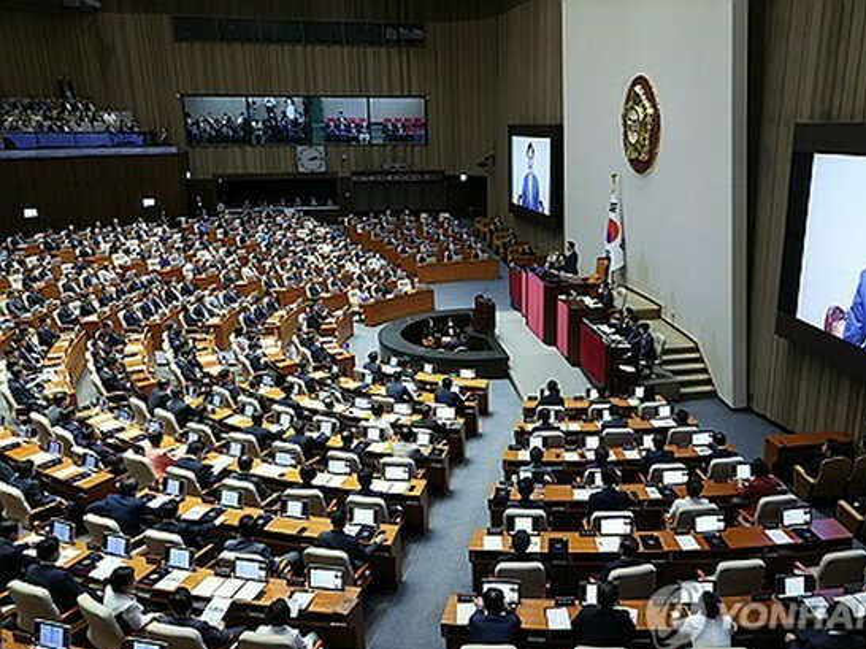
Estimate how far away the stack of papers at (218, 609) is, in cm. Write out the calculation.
Edges: (223, 597), (211, 625)
True size ~ 27.5 cm
Size in the image = sqrt((223 - 211)**2 + (625 - 597)**2) = 30 px
Focal length ~ 810 px
Depth = focal length * true size / size in the image = 810 * 27.5 / 30 = 742.5 cm
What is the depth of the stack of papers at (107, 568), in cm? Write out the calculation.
Edges: (91, 577), (120, 558)
True size ~ 35.2 cm
Size in the image = sqrt((120 - 91)**2 + (577 - 558)**2) = 35 px
Depth = focal length * true size / size in the image = 810 * 35.2 / 35 = 814.6 cm
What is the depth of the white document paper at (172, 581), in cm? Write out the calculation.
Edges: (153, 587), (191, 573)
True size ~ 38.9 cm
Size in the image = sqrt((191 - 153)**2 + (587 - 573)**2) = 40 px
Depth = focal length * true size / size in the image = 810 * 38.9 / 40 = 787.7 cm
